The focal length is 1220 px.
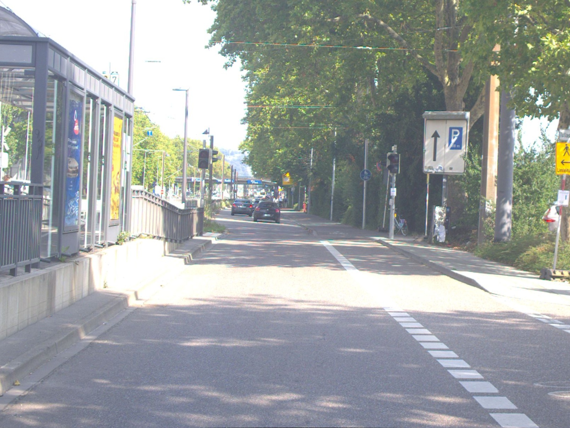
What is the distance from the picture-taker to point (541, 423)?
8.10m

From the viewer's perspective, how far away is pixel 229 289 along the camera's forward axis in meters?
18.7

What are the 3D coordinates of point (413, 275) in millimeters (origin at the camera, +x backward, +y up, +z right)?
(-22798, -1133, 2396)

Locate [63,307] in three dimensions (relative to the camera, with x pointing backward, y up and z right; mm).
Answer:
(-13844, -1051, -2513)

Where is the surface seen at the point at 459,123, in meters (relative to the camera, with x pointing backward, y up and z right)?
(-39.42, 2.89, 5.62)

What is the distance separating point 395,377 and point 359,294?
27.9ft

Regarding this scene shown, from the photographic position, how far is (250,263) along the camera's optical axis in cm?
2575

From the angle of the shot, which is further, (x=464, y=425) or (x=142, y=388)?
(x=142, y=388)

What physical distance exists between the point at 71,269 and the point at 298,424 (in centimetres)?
696

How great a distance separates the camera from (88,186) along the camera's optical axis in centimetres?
1626

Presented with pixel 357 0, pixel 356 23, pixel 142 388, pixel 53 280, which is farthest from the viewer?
pixel 356 23

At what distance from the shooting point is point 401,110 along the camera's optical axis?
4957cm

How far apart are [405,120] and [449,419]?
4120cm

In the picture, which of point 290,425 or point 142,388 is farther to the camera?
point 142,388

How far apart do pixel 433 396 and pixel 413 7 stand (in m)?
39.6

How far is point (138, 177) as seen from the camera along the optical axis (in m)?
21.8

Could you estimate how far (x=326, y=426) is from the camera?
780 cm

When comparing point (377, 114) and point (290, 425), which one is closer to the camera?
point (290, 425)

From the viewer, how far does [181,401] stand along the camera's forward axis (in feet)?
28.7

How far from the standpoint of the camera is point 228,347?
38.4ft

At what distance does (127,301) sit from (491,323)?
474 centimetres

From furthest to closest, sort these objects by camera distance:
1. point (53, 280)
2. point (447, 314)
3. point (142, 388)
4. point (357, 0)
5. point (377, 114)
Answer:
point (377, 114) > point (357, 0) > point (447, 314) > point (53, 280) > point (142, 388)

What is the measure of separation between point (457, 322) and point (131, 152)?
26.3 feet
